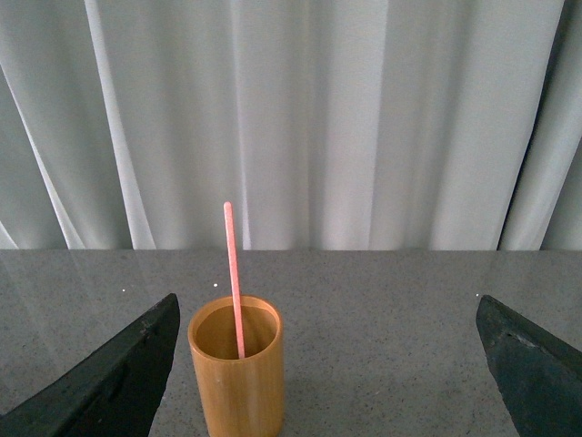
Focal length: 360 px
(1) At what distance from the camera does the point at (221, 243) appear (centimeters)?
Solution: 66.7 cm, roughly.
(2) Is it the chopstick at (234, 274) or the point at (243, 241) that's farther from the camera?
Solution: The point at (243, 241), I'd say.
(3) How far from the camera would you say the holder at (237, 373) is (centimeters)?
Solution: Maybe 28.1 cm.
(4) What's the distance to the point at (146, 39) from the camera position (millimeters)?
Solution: It's roughly 481 mm from the lens.
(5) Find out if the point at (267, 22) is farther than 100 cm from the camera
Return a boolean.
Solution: false
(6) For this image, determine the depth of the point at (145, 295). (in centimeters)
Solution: Depth: 54.2 cm.
